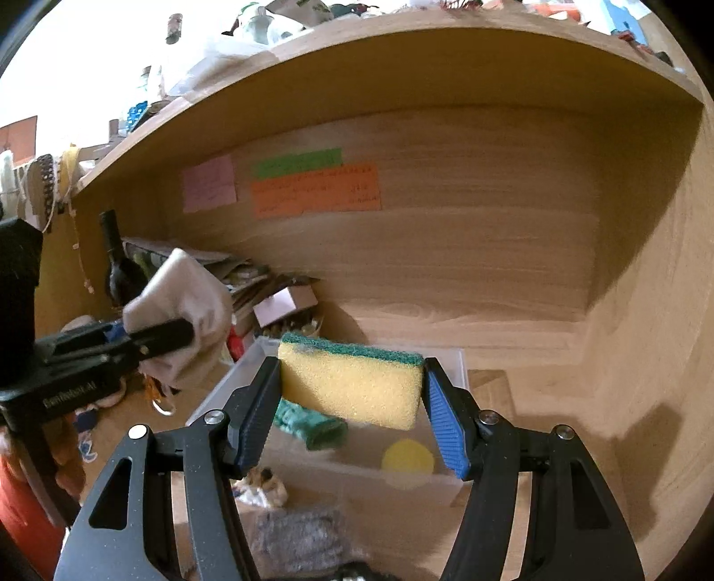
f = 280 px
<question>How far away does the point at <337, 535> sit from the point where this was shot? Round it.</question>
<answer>Somewhere near 0.16 meters.</answer>
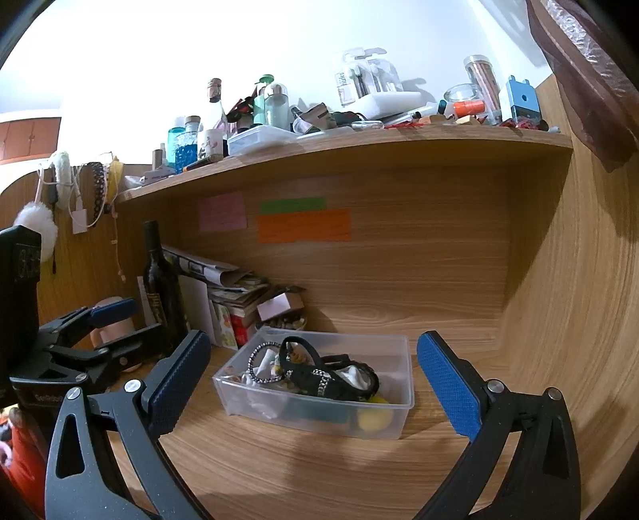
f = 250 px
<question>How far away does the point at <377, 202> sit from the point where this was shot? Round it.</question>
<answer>Somewhere near 0.42 meters.</answer>
